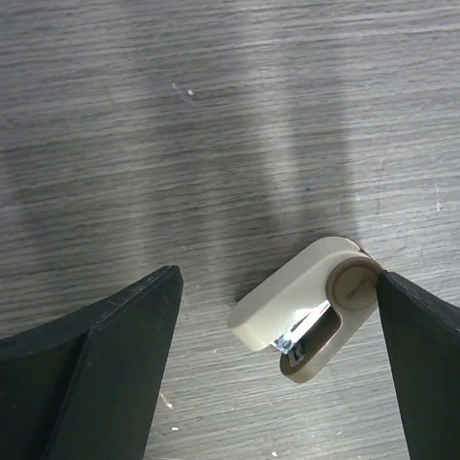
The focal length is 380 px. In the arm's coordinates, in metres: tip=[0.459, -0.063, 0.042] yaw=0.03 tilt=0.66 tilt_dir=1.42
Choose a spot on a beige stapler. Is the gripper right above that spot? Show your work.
Beige stapler: at (303, 306)
Spot straight below the gripper: (271, 257)
Offset right in the image ≈ 0.011 m
Offset up in the image ≈ -0.012 m
Image right, in the arm's axes = (cos(yaw), sin(yaw)) = (cos(0.03), sin(0.03)) = (1.000, 0.030)
Image up, in the arm's axes = (-sin(yaw), cos(yaw)) = (-0.030, 1.000)
Move = offset right * image right + offset up * image up = 0.011 * (1.000, 0.030) + (-0.012) * (-0.030, 1.000) = (0.011, -0.012) m
Target = tip + move = (0.459, -0.063) + (0.011, -0.012) = (0.470, -0.075) m
Distance to move = sqrt(0.011^2 + (-0.012)^2) = 0.016 m
Lined up (within 0.02 m)? 0.016 < 0.02, so yes
